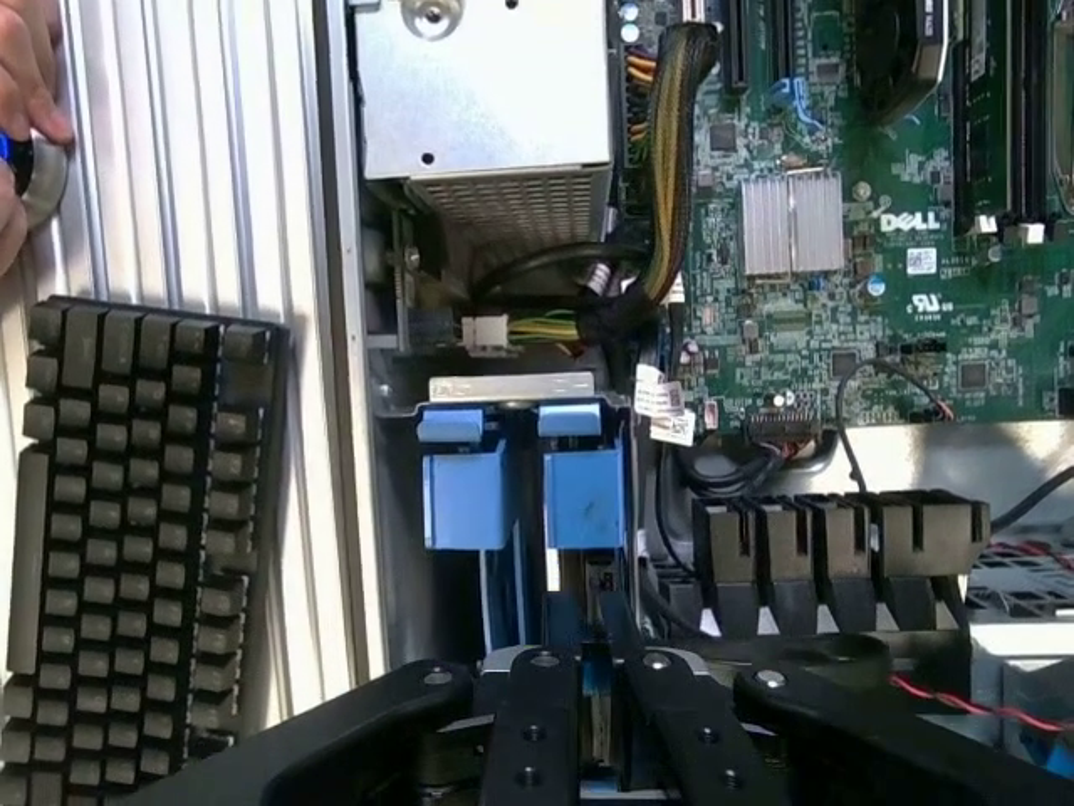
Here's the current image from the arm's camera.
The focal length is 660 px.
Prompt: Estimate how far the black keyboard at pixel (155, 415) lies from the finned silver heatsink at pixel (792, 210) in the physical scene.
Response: 31.6 centimeters.

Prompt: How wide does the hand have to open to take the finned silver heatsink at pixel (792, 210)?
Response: 4.4 centimeters.

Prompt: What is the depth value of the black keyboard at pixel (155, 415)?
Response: 32.0 centimeters.

